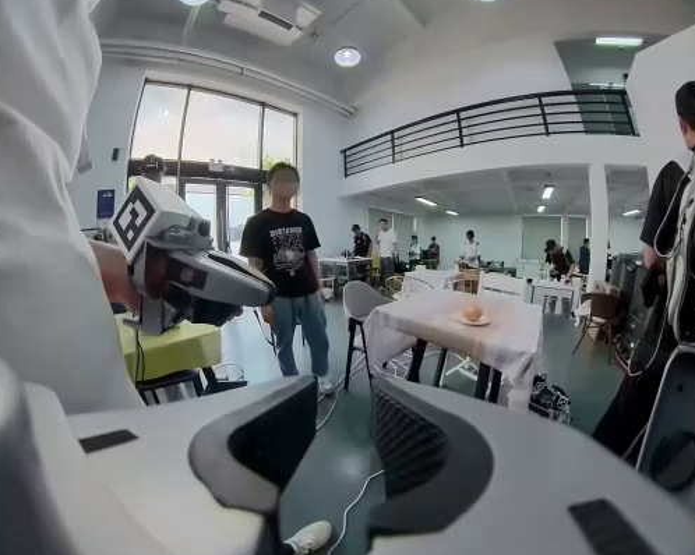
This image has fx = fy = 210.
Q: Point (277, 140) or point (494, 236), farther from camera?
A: point (494, 236)
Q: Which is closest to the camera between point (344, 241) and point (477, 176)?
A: point (477, 176)
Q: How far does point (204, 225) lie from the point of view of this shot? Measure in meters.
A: 0.20
